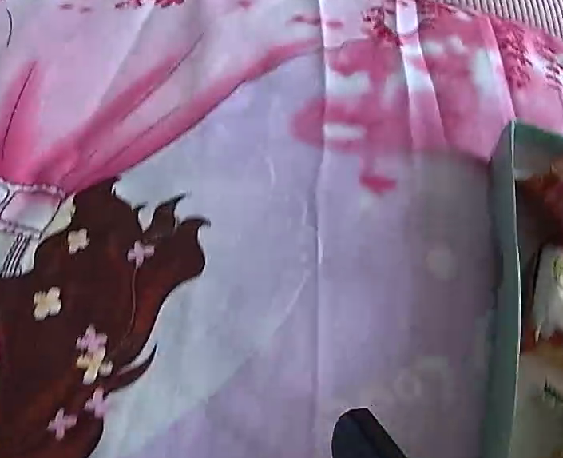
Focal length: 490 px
How far away does the tray sit from the point where this was shot? Tell me briefly. Don't guess: give "unknown" if it isn't shown. -> Looks like 0.183 m.
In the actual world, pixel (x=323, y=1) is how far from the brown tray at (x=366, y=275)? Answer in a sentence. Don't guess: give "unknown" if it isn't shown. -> unknown
